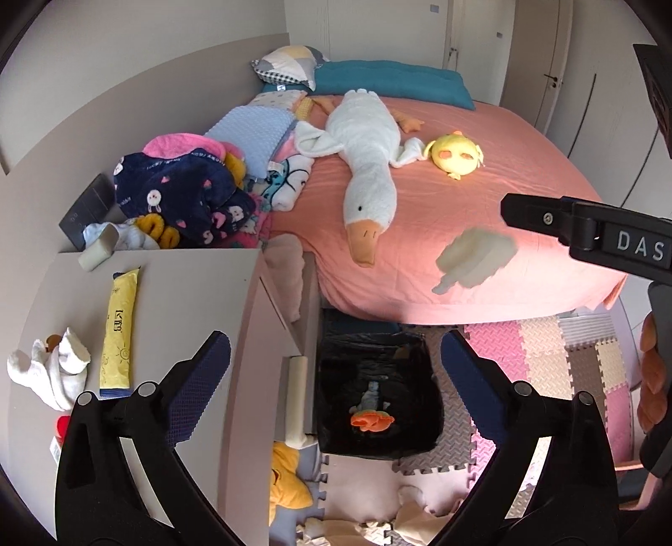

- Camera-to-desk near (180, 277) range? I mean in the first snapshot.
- About 25 cm
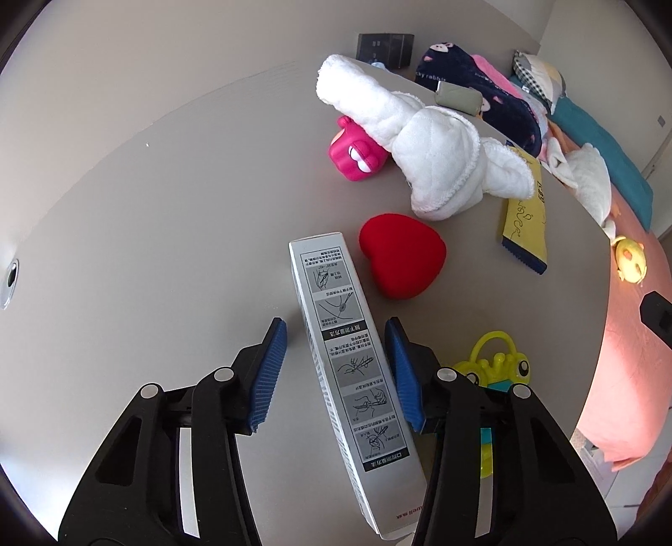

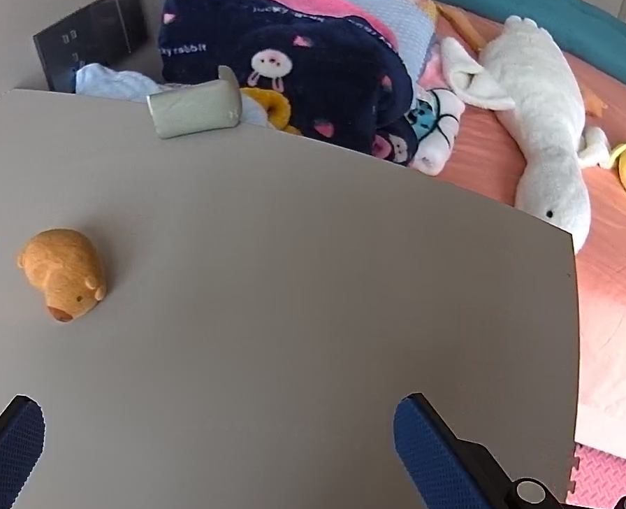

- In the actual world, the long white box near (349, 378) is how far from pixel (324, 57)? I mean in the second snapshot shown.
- About 43 cm
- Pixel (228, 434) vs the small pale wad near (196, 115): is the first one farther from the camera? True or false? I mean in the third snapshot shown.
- False
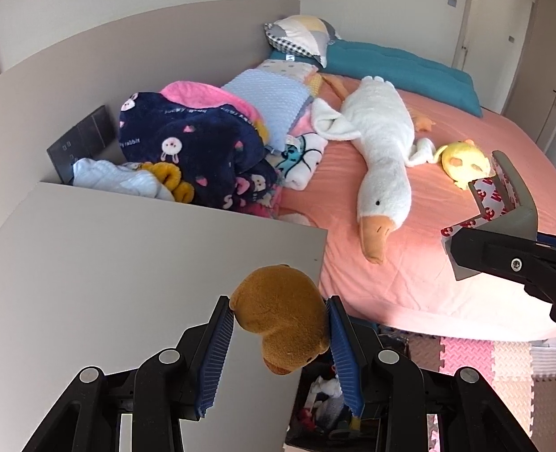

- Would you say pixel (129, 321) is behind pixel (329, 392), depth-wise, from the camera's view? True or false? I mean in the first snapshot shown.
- False
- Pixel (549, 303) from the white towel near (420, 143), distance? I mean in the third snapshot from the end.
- About 15 cm
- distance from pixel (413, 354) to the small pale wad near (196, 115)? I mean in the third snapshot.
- About 20 cm
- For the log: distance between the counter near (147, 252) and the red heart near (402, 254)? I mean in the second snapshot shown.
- About 16 cm
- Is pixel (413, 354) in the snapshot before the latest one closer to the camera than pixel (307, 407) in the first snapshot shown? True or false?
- True
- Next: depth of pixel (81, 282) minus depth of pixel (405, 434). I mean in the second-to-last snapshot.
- About 7 cm
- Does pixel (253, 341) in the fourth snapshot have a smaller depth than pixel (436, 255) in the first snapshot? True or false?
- True
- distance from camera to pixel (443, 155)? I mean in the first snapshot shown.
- About 80 cm
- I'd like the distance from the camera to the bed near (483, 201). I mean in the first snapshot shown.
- About 75 cm
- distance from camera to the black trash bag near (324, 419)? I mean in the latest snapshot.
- About 69 cm
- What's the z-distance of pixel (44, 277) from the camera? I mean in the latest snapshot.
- About 23 cm
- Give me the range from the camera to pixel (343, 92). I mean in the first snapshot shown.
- About 136 cm
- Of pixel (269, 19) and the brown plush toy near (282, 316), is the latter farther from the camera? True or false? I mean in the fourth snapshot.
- False
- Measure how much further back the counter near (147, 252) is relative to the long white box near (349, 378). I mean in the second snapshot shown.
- About 5 cm
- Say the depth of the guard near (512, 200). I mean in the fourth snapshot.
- About 11 cm
